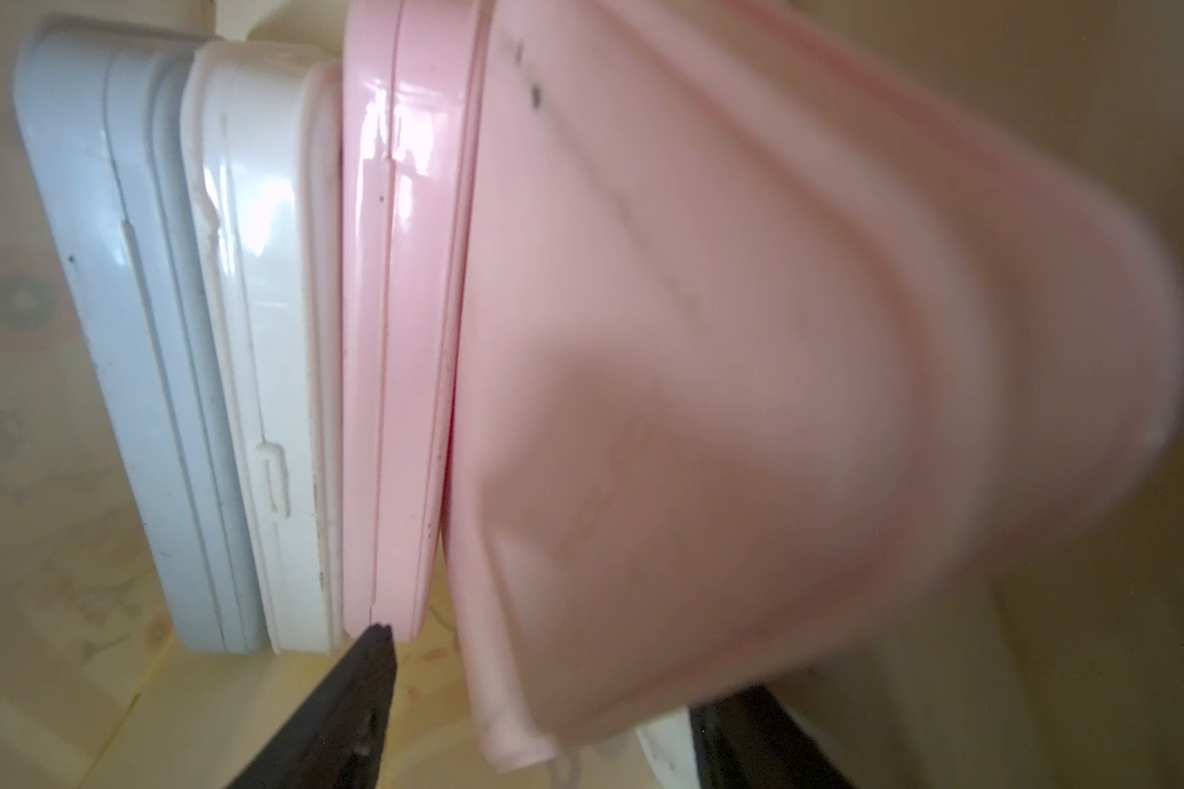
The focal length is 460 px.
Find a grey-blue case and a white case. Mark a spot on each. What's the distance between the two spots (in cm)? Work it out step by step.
Grey-blue case: at (100, 300), depth ≈ 10.9 cm
White case: at (262, 300), depth ≈ 10.8 cm
Difference in the image plane ≈ 3.9 cm
Depth difference = 10.9 - 10.8 = 0.1 cm
Distance = √(difference in the image plane² + depth difference²) = √(3.9² + 0.1²) = 3.9 cm
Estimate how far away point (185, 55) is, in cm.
9.4
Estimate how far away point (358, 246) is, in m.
0.104
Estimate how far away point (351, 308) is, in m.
0.111
